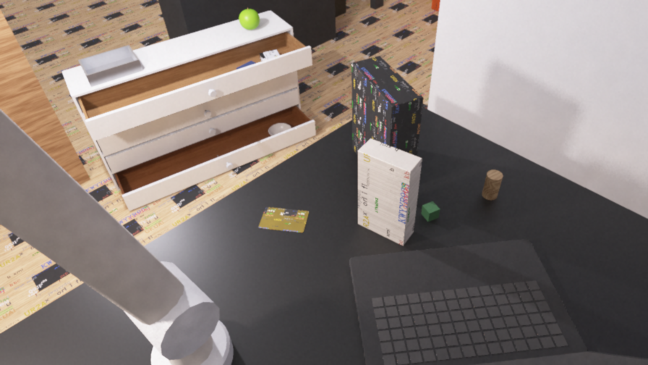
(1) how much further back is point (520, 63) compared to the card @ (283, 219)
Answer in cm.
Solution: 17.5 centimetres
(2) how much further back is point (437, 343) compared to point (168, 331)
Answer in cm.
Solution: 13.4 centimetres
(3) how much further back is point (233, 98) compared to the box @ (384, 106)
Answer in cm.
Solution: 111.4 centimetres
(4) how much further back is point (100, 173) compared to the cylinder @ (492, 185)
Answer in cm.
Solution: 111.6 centimetres
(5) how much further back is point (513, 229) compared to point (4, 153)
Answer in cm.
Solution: 50.2 centimetres
